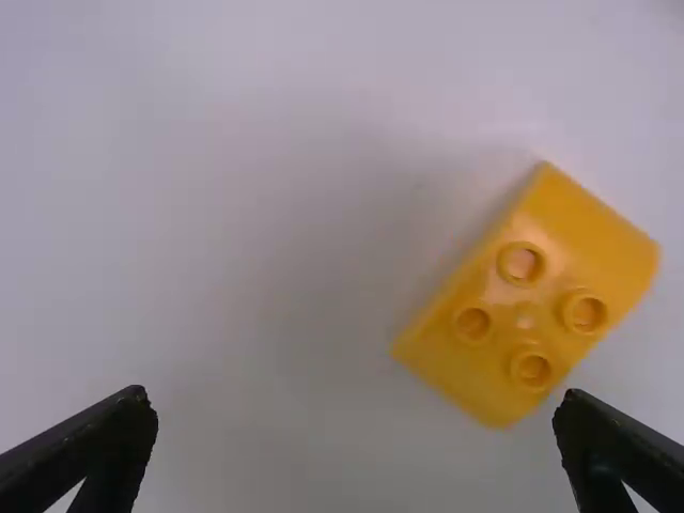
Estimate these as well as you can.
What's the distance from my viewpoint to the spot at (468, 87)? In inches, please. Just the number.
4.2
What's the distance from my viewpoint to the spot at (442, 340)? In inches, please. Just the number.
3.7
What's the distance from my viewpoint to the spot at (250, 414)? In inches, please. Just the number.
5.0
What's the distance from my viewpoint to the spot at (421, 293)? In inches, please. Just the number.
4.5
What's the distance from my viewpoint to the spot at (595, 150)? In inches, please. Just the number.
4.0
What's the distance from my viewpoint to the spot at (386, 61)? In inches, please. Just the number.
4.2
